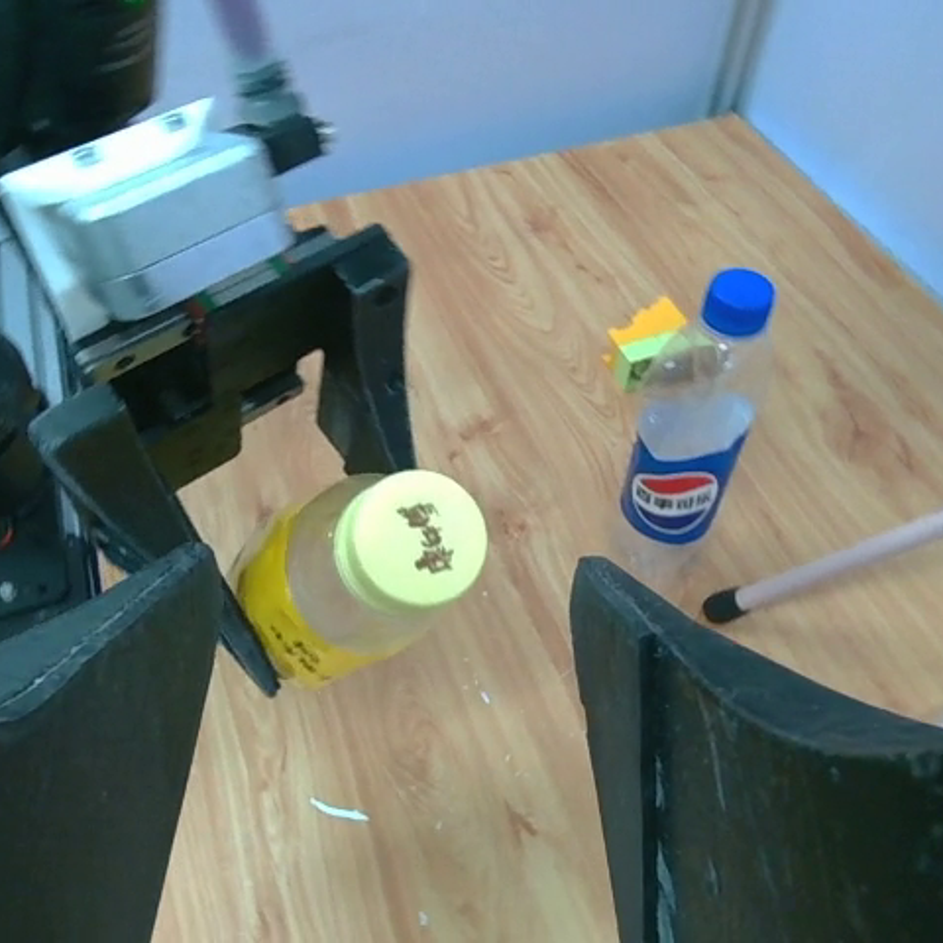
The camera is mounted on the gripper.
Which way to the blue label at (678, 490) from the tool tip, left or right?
right

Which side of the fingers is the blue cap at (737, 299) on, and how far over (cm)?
right by 14.6 cm

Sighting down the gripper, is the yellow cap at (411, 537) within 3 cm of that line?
yes

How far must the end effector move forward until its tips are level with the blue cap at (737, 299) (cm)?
about 21.9 cm

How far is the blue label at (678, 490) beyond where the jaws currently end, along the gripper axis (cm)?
about 20.1 cm

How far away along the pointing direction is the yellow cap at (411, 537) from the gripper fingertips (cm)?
about 2.0 cm

